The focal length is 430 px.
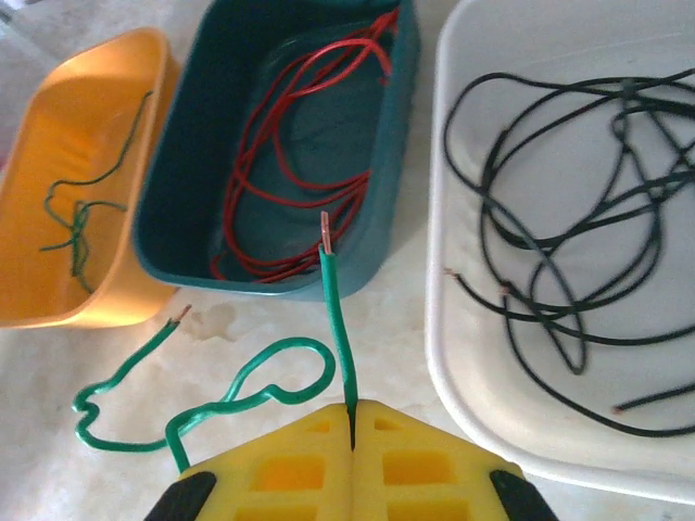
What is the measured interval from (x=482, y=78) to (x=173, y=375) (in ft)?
0.897

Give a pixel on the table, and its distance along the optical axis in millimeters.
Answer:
(392,347), 246 millimeters

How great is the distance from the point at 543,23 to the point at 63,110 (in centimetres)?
39.9

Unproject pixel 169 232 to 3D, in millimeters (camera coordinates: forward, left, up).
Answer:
(278, 116, 21)

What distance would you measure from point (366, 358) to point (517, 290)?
9.2cm

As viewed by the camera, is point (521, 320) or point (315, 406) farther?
point (315, 406)

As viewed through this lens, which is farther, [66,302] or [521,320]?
[66,302]

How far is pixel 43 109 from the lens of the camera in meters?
0.379

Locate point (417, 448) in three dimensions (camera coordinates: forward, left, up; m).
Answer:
(0.071, -0.012, -0.031)

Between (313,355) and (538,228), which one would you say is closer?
(538,228)

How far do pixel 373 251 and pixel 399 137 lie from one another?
67 mm

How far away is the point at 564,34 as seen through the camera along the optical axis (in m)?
0.229

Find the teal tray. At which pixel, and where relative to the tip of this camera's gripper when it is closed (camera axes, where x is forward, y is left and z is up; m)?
(175, 207), offset (0.191, 0.116, 0.074)

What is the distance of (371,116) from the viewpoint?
300 mm

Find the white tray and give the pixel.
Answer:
(451, 270)

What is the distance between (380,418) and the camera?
0.082 metres

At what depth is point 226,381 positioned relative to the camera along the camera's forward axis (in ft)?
0.924

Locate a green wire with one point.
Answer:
(339, 326)

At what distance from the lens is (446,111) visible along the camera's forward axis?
207mm

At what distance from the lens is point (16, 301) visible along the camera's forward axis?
1.089ft

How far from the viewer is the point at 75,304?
0.358m
